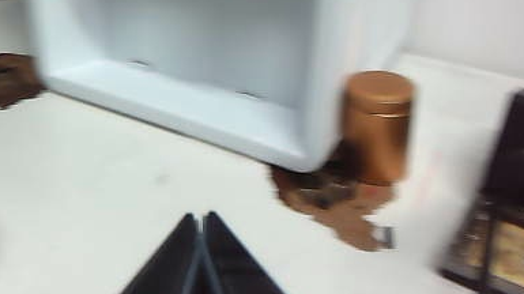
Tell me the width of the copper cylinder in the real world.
About 1.7 inches
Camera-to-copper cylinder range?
About 15.9 inches
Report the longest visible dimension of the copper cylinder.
About 3.1 inches
